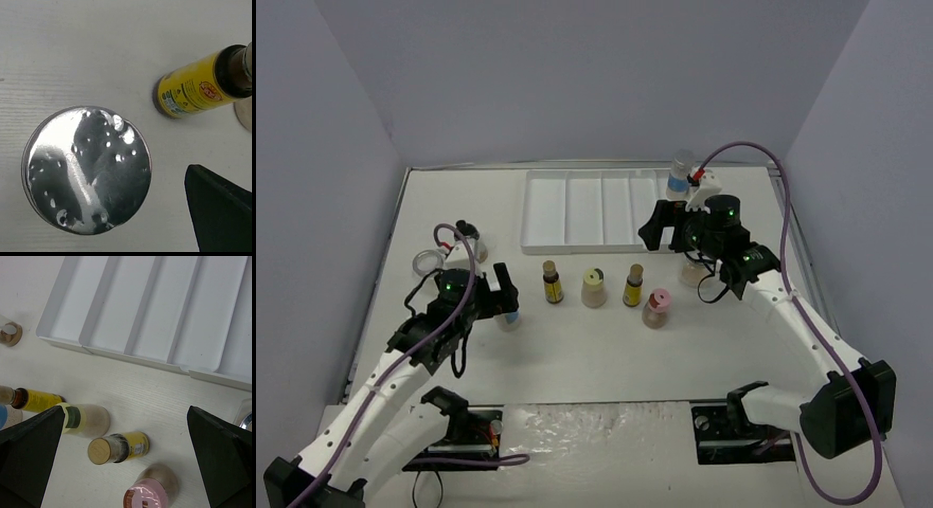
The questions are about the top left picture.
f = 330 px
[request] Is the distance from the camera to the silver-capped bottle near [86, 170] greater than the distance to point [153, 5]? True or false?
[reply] False
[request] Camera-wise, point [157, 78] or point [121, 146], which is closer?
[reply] Point [121, 146]
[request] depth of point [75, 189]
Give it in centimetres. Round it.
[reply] 14 cm
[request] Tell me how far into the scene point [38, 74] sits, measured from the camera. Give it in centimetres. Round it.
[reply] 28 cm
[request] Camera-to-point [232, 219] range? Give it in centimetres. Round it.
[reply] 10 cm
